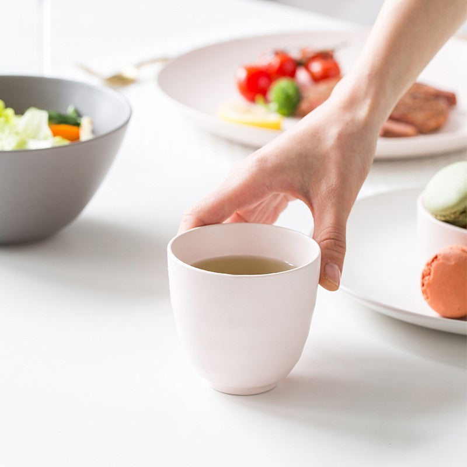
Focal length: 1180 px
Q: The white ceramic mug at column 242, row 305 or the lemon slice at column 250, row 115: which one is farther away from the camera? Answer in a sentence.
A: The lemon slice lies farther out.
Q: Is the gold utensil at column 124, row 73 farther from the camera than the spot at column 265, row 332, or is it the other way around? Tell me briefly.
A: Looks like the gold utensil at column 124, row 73.
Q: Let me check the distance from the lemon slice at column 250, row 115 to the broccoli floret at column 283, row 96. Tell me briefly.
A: About 5.2 cm, straight-line.
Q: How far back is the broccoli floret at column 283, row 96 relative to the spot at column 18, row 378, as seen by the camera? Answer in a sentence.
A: It's 35.8 cm farther away.
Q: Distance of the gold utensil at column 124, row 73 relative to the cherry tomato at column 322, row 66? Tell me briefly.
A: Best guess: 19.6 cm.
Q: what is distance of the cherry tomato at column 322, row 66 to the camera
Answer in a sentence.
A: The depth is 116.8 cm.
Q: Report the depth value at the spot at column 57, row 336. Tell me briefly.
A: About 75.2 cm from the camera.
